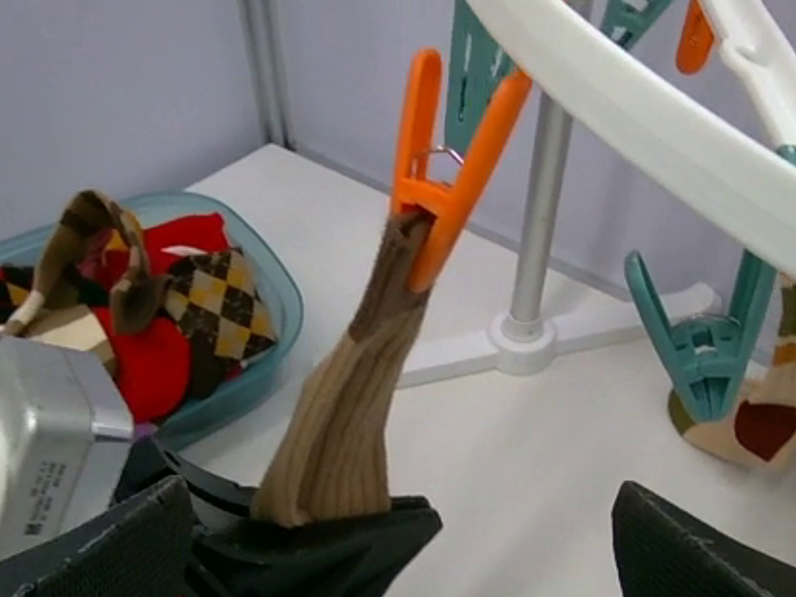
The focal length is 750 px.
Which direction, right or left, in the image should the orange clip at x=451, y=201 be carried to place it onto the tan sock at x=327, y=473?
left
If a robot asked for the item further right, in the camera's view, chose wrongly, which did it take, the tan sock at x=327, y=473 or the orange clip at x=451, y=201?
the tan sock
